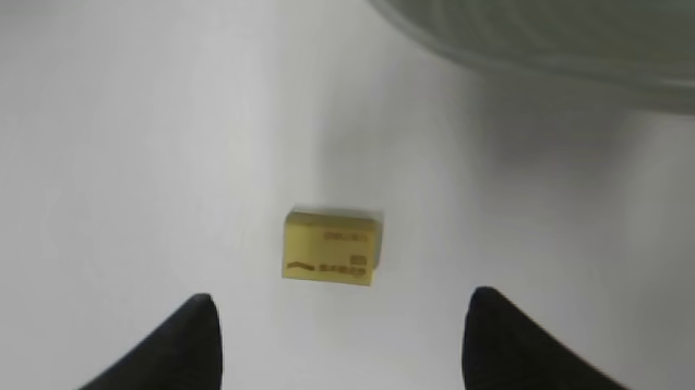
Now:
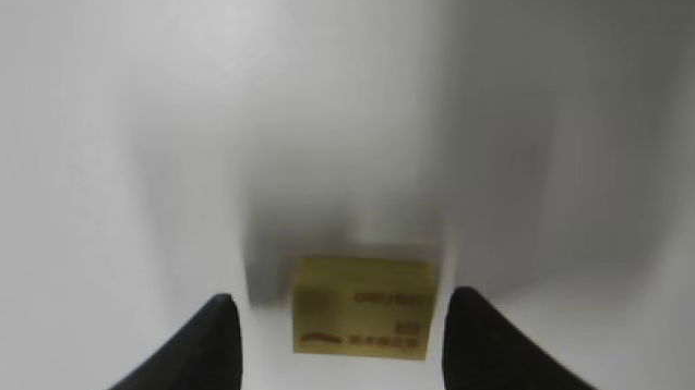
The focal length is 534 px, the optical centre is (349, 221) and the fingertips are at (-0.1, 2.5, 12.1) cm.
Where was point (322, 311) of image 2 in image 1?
[301, 245]
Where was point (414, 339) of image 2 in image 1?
[362, 268]
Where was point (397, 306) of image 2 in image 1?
[351, 242]
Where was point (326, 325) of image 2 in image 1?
[304, 256]
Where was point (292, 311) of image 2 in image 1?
[283, 245]
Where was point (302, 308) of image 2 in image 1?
[289, 243]
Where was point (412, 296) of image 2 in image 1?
[361, 235]
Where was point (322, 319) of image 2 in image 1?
[302, 252]
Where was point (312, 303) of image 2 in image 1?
[295, 239]
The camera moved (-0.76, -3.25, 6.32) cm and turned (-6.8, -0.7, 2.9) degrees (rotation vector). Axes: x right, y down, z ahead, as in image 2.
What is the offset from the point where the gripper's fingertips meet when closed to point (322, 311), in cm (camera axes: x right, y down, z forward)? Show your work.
Same point in image 1: (301, 245)
Lens distortion: small
Without the rotation = (301, 245) rotated by (6.8, 0.7, -2.9) degrees = (307, 184)
Parallax in y = 184 - 311 = -127 px
Pixels from centre = 184 - 221 = -37 px
Depth = (focal length * move down - pixels from centre * move ahead) / parallax = (534 * (-3.25) - (-37) * 6.32) / (-127) = (-1735.5 - (-233.84)) / (-127) = -1501.66 / (-127) = 11.8 cm
Right of the camera = (x - centre x) * depth / focal length = (322 - 349) * 11.8 / 534 = -0.6 cm
Down from the camera = (y - centre y) * depth / focal length = (311 - 221) * 11.8 / 534 = 2.0 cm
From the fingertips = (right, down, depth) - fingertips = (-0.6, 2.0, 11.8) - (-0.1, 2.5, 12.1) = (-0.5, -0.5, -0.3) cm
Between the fingers? yes
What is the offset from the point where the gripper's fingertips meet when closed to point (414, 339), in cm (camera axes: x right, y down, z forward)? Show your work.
Same point in image 1: (362, 268)
Lens distortion: small
Without the rotation = (362, 268) rotated by (6.8, 0.7, -2.9) degrees = (369, 204)
Parallax in y = 204 - 339 = -135 px
Pixels from centre = 204 - 221 = -17 px
Depth = (focal length * move down - pixels from centre * move ahead) / parallax = (534 * (-3.25) - (-17) * 6.32) / (-135) = (-1735.5 - (-107.44)) / (-135) = -1628.06 / (-135) = 12.1 cm
Right of the camera = (x - centre x) * depth / focal length = (414 - 349) * 12.1 / 534 = 1.5 cm
Down from the camera = (y - centre y) * depth / focal length = (339 - 221) * 12.1 / 534 = 2.7 cm
From the fingertips = (right, down, depth) - fingertips = (1.5, 2.7, 12.1) - (-0.1, 2.5, 12.1) = (1.6, 0.2, 0.0) cm
Between the fingers? yes
